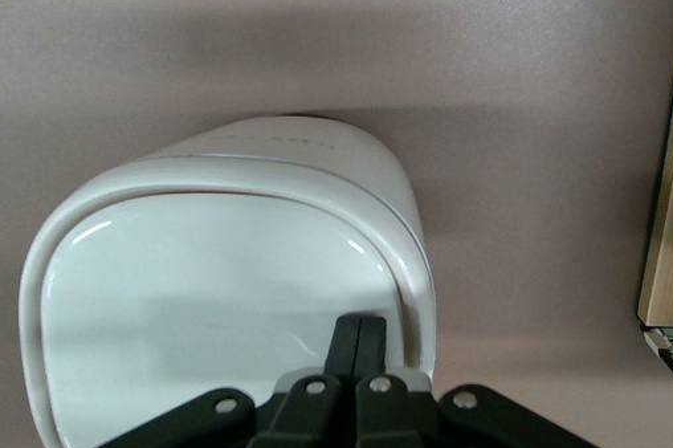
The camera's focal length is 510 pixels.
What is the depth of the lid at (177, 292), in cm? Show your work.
Real size ≈ 12.4 cm
Edges: (22, 330), (410, 237)
Size in the image = √((410 - 22)² + (330 - 237)²) = 399 px
Distance = focal length · real size / size in the image = 510 · 12.4 / 399 = 15.8 cm
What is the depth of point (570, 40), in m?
0.263
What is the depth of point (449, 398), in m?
0.105
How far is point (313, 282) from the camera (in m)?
0.149
